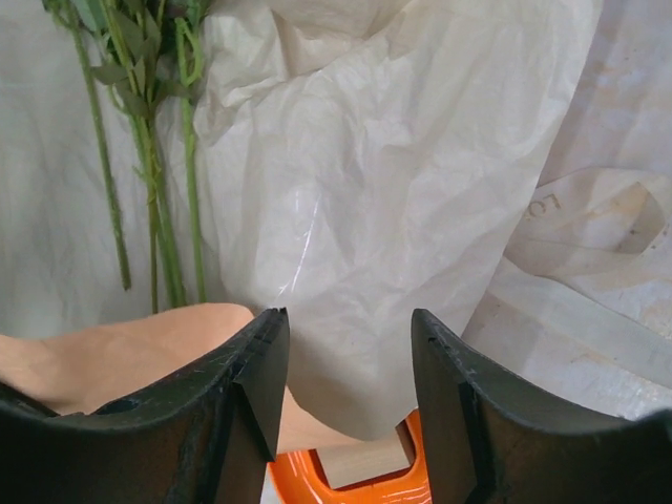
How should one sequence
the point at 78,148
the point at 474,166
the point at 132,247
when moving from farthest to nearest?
1. the point at 78,148
2. the point at 132,247
3. the point at 474,166

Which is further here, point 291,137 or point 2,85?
point 2,85

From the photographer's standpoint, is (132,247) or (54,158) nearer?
(132,247)

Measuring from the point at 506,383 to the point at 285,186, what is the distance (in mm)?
217

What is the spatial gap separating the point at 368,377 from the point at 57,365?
17.3 centimetres

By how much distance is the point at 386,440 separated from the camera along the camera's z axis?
0.242m

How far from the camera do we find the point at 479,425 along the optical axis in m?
0.067

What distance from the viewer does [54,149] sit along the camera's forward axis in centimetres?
41.0

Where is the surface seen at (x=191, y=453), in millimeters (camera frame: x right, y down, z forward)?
(-20, 28, 64)

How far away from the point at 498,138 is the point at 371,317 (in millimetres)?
116

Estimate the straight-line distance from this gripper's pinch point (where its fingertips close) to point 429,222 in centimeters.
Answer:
10.8

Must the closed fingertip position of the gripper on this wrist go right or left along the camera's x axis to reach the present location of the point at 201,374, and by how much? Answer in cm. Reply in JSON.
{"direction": "left", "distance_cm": 3.0}

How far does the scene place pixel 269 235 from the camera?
0.927ft

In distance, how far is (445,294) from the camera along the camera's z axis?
23.4 centimetres

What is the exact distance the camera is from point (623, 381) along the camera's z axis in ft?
0.757

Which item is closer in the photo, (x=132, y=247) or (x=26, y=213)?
(x=132, y=247)

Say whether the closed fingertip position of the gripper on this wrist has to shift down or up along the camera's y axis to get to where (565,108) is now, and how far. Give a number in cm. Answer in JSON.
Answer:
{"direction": "up", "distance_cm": 8.7}

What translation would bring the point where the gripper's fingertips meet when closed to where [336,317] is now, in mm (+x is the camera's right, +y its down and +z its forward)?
(-3, 16, 114)

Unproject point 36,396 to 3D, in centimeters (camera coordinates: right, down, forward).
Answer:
(-16.9, 8.1, 26.1)

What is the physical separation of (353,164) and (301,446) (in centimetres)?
15.9

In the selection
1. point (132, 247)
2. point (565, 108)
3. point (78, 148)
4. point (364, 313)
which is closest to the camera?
point (565, 108)

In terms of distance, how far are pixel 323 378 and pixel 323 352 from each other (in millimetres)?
15

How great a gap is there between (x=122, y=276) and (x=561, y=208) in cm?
32.5

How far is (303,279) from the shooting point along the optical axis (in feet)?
0.892

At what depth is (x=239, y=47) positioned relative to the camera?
0.335 metres

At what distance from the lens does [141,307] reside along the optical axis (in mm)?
363

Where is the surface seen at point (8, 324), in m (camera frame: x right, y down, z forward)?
(-0.299, 0.067, 0.426)
